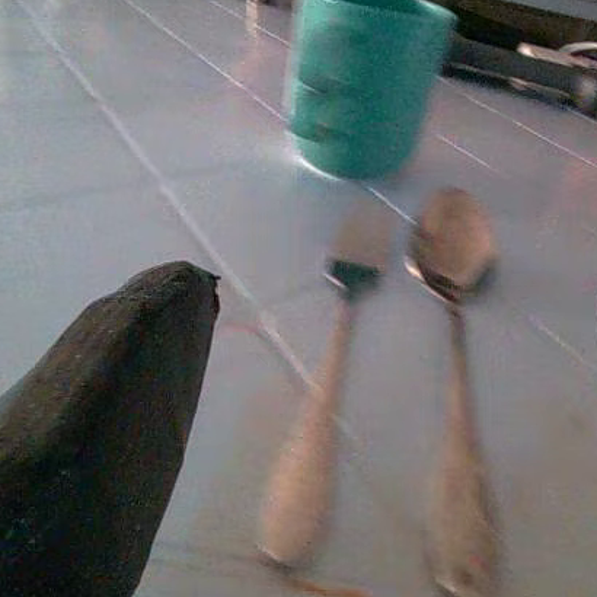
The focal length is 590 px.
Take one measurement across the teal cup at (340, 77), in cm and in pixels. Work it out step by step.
Physical size ≈ 7.3 cm
Edge pixels: (291, 65), (427, 99)
Apparent size = √((427 − 291)² + (99 − 65)²) = 140 px
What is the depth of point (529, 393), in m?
0.210
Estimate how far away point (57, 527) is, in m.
0.056
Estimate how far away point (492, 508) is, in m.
0.165
